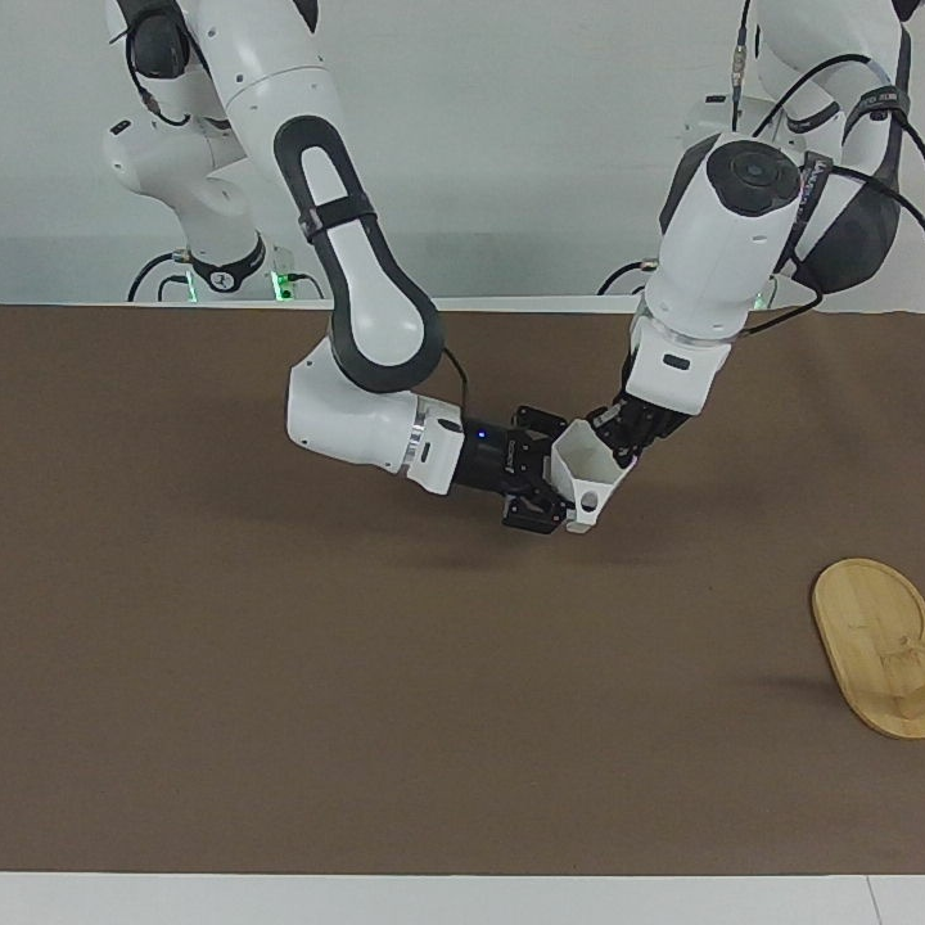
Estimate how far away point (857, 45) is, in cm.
67.6
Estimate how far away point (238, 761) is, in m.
0.841
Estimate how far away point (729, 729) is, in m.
0.871
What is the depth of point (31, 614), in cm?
93.1
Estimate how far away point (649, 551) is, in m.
1.000
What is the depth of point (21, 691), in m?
0.880
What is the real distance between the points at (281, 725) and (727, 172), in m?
0.695
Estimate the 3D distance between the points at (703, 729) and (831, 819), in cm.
14.8
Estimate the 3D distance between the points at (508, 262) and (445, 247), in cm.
16.1
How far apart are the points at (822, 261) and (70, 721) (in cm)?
87.5
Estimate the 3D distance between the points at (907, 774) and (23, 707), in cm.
96.0
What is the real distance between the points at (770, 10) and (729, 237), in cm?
30.8
